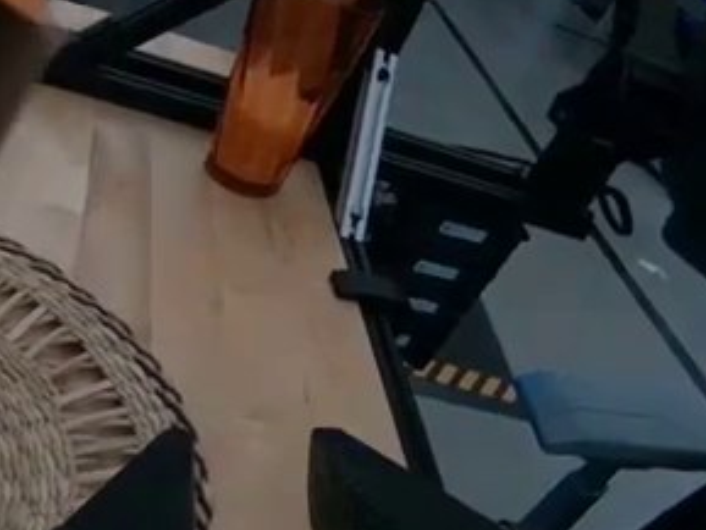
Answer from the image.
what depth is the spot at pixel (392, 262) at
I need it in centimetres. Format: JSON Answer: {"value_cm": 77.2}
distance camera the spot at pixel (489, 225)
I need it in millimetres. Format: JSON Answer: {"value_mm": 777}
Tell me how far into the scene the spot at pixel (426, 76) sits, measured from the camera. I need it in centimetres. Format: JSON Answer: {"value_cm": 365.5}
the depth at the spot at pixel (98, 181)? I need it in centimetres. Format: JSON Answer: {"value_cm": 53.2}
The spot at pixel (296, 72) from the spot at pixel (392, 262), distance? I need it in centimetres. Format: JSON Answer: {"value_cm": 25.7}
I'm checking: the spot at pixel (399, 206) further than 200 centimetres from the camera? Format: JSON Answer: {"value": false}
